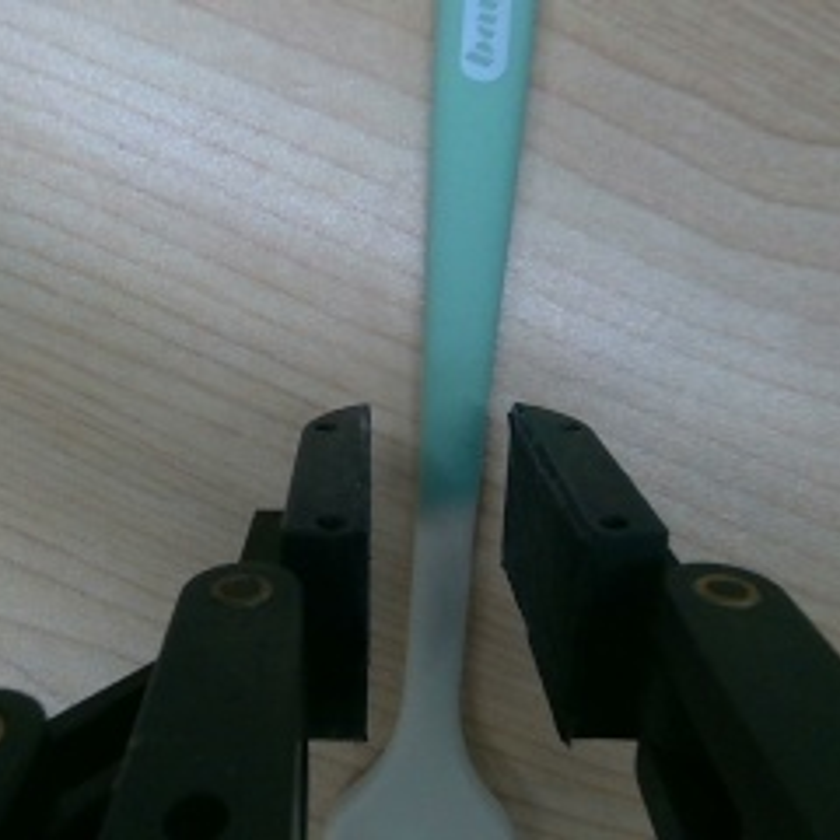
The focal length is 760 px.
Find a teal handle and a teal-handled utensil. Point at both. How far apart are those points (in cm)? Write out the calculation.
Teal handle: at (474, 236), depth ≈ 11.8 cm
Teal-handled utensil: at (421, 796), depth ≈ 11.1 cm
Difference across the image ≈ 8.4 cm
Depth difference = 11.8 - 11.1 = 0.7 cm
Distance = √(difference across the image² + depth difference²) = √(8.4² + 0.7²) = 8.4 cm
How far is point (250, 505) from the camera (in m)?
0.13
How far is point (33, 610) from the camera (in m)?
0.13
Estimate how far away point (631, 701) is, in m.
0.08
